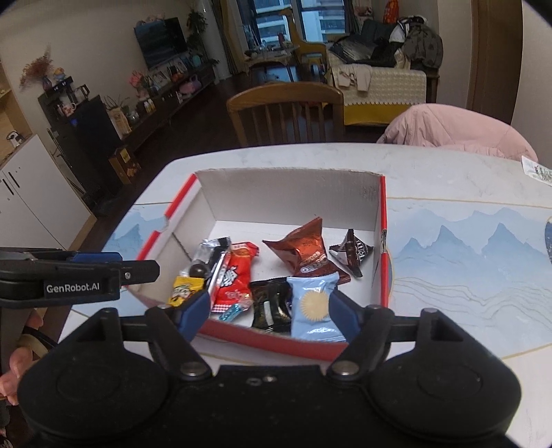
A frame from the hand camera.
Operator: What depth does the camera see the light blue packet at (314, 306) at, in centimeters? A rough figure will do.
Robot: That's 28 cm.
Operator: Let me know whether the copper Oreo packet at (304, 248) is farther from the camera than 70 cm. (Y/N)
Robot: N
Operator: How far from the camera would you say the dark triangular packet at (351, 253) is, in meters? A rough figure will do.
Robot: About 0.32 m from the camera.
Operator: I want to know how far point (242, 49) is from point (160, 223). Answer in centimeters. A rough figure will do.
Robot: 483 cm or so.
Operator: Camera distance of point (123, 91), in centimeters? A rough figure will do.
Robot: The camera is 236 cm from point (123, 91).
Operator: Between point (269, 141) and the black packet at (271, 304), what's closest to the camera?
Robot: It's the black packet at (271, 304).
